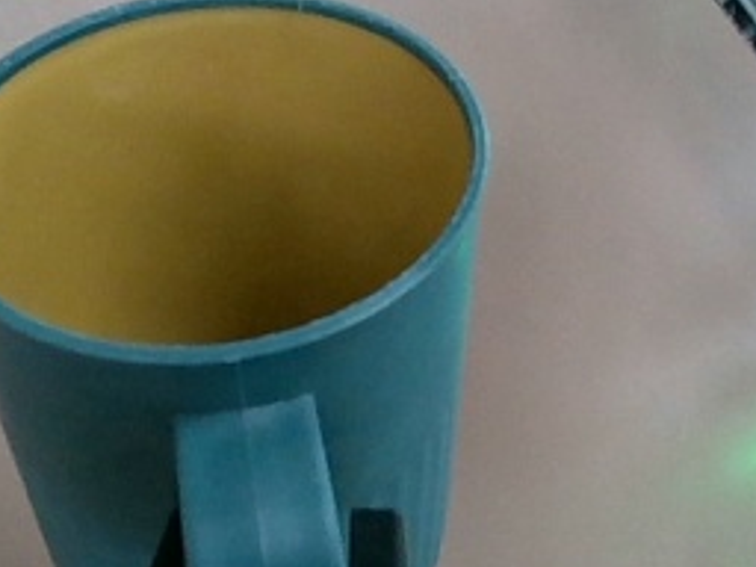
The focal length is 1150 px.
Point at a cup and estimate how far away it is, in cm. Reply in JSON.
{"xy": [199, 205], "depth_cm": 21.8}
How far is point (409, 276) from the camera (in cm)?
14.4
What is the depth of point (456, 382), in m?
0.17
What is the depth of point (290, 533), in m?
0.13
